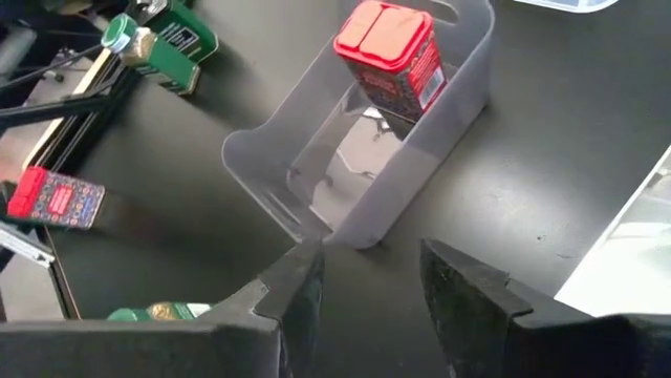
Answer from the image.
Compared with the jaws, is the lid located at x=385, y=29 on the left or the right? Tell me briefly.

Should be right.

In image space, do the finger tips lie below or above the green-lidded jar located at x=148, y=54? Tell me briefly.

The finger tips appear below the green-lidded jar located at x=148, y=54 in the photo.

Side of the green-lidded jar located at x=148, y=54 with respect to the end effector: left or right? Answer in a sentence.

I'm going with left.

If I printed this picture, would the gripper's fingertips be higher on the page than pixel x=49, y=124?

No.

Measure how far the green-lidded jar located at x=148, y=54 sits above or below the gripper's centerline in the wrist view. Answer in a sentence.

I'd say 70 millimeters up.

